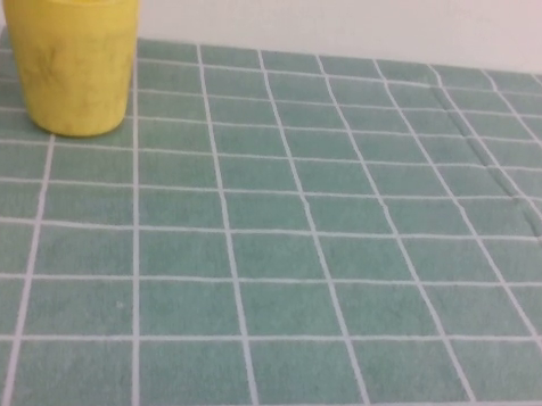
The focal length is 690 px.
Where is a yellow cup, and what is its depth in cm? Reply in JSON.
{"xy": [73, 63], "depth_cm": 38.6}
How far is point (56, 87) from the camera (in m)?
0.398
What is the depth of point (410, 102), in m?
0.546
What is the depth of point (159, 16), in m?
0.554
